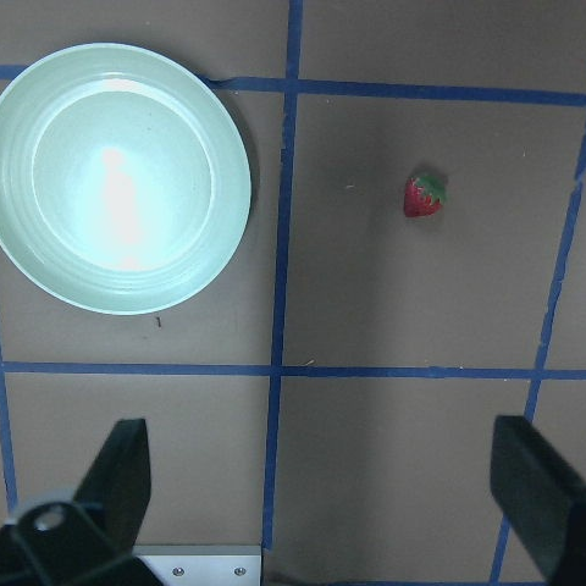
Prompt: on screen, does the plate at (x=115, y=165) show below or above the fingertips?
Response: Above.

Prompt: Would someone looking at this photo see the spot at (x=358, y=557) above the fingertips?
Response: No.

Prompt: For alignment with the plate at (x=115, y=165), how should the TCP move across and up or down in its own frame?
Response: Left 14.1 centimetres, up 7.5 centimetres.

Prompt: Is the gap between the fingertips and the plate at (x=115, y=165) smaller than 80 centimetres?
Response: Yes.

